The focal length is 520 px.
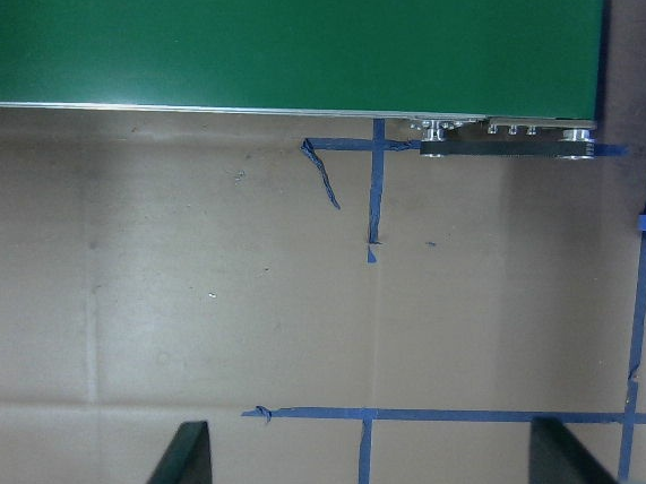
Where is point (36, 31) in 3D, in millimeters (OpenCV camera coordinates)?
(-203, -150, 373)

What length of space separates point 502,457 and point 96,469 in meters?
0.372

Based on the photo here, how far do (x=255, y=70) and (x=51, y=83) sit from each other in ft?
0.478

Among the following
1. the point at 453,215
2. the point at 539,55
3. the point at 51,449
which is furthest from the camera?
the point at 51,449

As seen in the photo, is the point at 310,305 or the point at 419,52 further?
the point at 310,305

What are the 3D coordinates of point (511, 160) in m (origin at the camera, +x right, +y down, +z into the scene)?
(0.162, -0.070, 0.445)

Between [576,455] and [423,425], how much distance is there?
373 mm

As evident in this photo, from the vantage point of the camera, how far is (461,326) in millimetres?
463

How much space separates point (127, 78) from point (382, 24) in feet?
0.610

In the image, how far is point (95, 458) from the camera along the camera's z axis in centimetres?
48.2

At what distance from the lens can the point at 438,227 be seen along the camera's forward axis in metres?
0.453

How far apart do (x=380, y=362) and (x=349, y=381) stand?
0.033m

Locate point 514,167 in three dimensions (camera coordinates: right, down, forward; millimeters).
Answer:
(164, -64, 446)

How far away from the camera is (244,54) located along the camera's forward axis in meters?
0.372

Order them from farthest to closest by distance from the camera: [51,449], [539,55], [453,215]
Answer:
[51,449]
[453,215]
[539,55]

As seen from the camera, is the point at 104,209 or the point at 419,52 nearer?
the point at 419,52

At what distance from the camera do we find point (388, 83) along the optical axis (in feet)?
1.220

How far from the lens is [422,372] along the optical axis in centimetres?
46.8

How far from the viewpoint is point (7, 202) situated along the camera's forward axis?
0.455 metres

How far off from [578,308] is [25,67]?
1.585ft

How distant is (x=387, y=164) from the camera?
1.467ft

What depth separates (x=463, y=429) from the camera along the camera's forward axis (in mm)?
473
